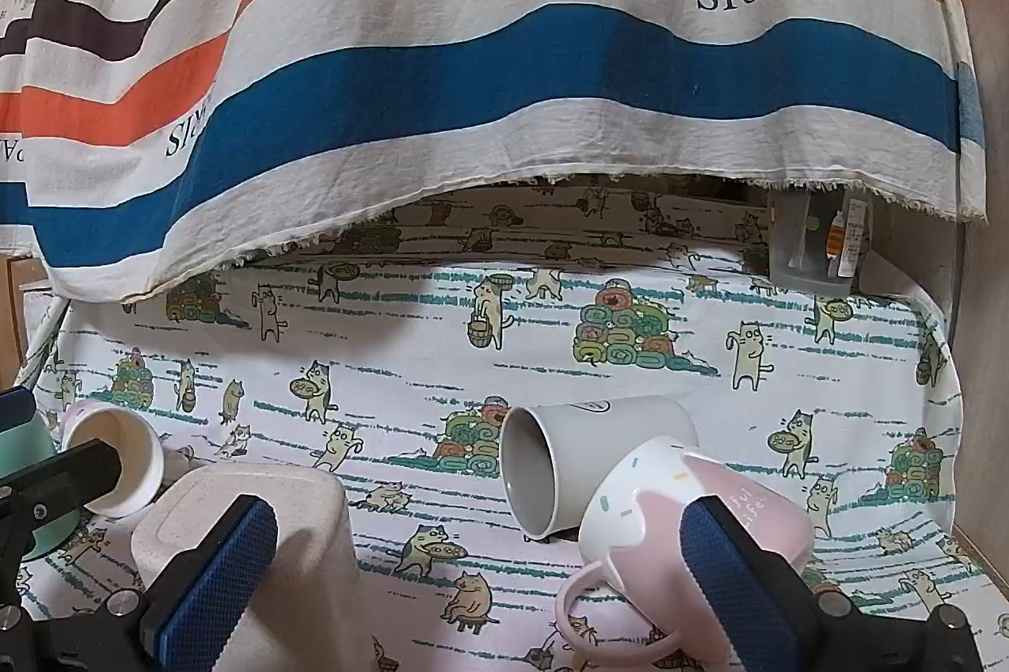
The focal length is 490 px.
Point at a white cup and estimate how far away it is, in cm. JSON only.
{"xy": [557, 453], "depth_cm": 25.1}
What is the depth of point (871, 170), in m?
0.22
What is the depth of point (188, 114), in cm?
34.9
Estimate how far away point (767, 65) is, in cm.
25.6
